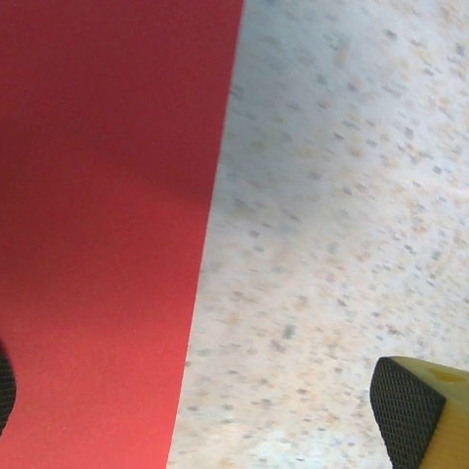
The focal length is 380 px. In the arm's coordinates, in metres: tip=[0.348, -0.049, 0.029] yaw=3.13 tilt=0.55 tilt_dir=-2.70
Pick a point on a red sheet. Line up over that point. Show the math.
Red sheet: at (45, 132)
Spot straight below the gripper: (154, 336)
Offset right in the image ≈ -0.026 m
Offset up in the image ≈ 0.057 m
Image right, in the arm's axes = (cos(yaw), sin(yaw)) = (cos(3.13), sin(3.13)) = (-1.000, 0.012)
Image up, in the arm's axes = (-sin(yaw), cos(yaw)) = (-0.012, -1.000)
Move = offset right × image right + offset up × image up = -0.026 × (-1.000, 0.012) + 0.057 × (-0.012, -1.000) = (0.025, -0.057) m
Goal = tip + move = (0.348, -0.049) + (0.025, -0.057) = (0.373, -0.106) m
Length of the move = √(0.025² + (-0.057)²) = 0.062 m
Lined up to begin with (within 0.02 m)? 0.062 ≥ 0.02, so no
